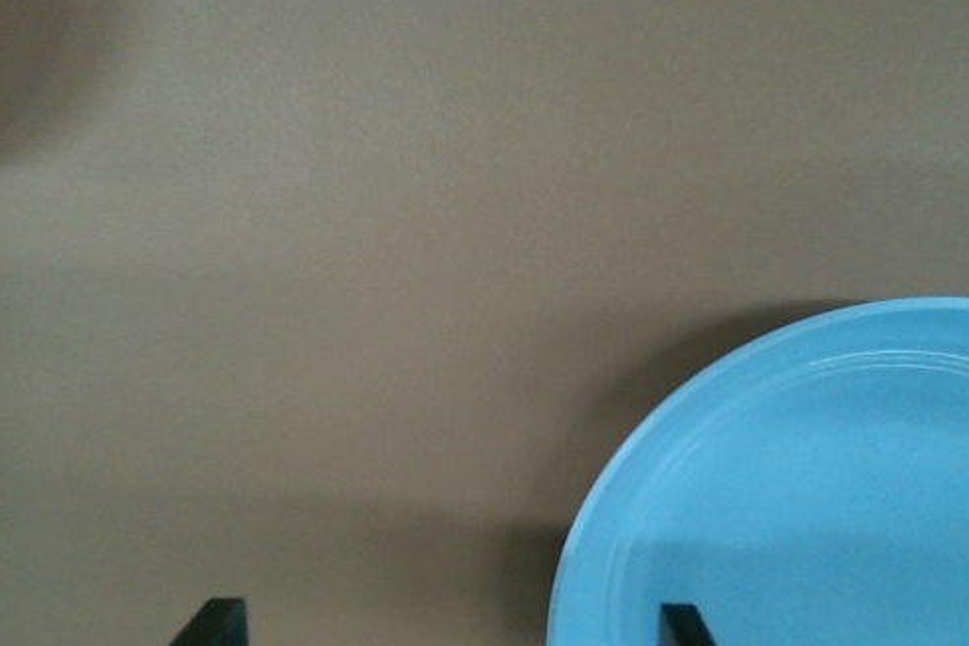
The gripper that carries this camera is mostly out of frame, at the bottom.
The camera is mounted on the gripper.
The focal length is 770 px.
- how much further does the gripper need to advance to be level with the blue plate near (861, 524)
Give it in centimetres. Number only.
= 6.0
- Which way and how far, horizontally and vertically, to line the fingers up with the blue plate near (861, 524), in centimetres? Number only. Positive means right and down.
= [+11.4, -0.1]
